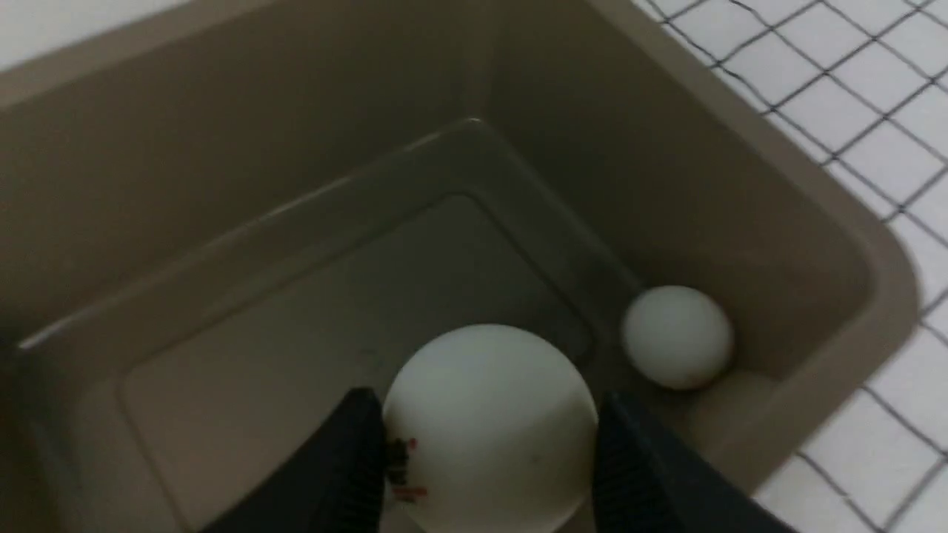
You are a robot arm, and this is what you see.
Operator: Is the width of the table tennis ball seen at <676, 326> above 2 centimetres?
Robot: Yes
